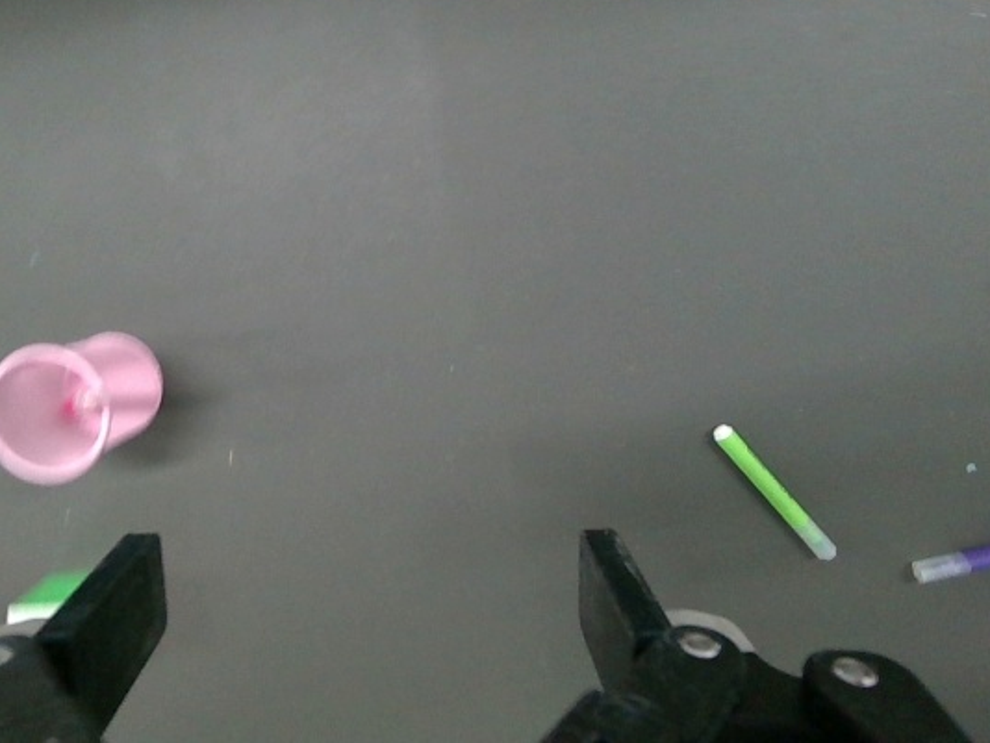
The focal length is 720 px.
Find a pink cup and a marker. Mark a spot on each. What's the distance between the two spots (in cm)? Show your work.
Pink cup: pixel (62, 404), depth ≈ 55.6 cm
Marker: pixel (733, 445), depth ≈ 54.5 cm
Gap across the image ≈ 51.8 cm
Depth gap = 55.6 − 54.5 = 1.1 cm
Distance = √(gap across the image² + depth gap²) = √(51.8² + 1.1²) = 51.8 cm
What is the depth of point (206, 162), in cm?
56.2
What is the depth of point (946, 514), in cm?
55.0
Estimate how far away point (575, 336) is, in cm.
55.6
